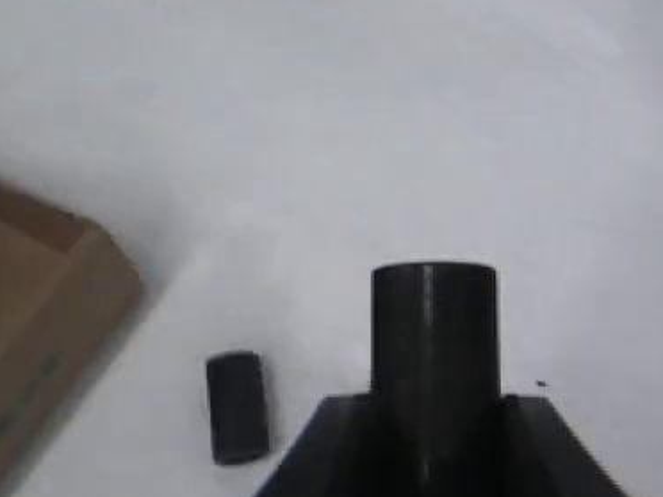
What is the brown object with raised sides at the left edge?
It is an open box.
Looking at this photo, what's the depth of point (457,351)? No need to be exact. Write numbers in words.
One hundred eleven millimetres
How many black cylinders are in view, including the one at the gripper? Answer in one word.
Two
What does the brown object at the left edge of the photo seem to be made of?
It seems to be made of cardboard.
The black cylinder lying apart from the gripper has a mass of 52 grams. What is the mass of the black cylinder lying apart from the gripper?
Its mass is 52 grams.
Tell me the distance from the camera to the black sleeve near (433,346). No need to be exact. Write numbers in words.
One hundred eleven millimetres
